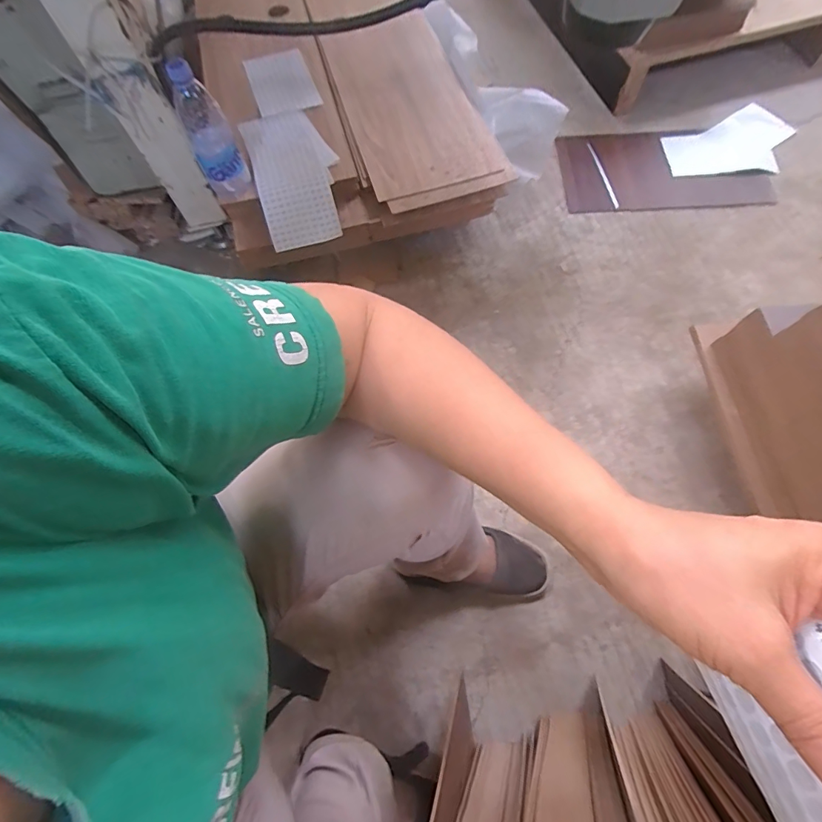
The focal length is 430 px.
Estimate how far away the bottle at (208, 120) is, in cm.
71.5
